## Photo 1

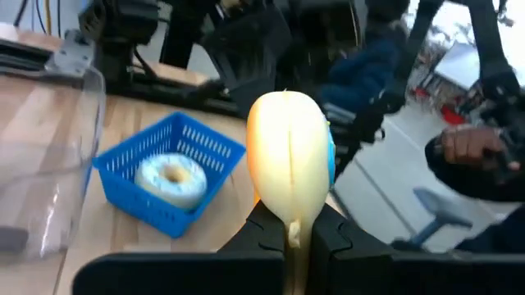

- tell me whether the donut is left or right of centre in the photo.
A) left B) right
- A) left
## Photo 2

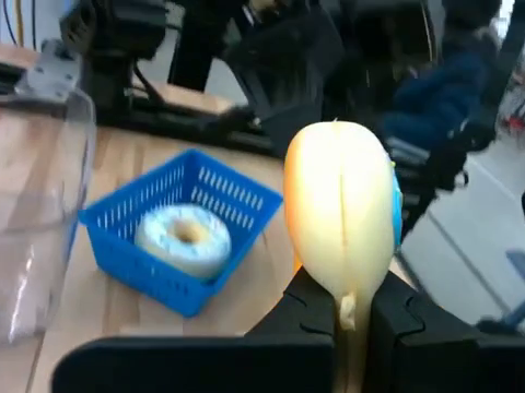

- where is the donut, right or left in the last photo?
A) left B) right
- A) left
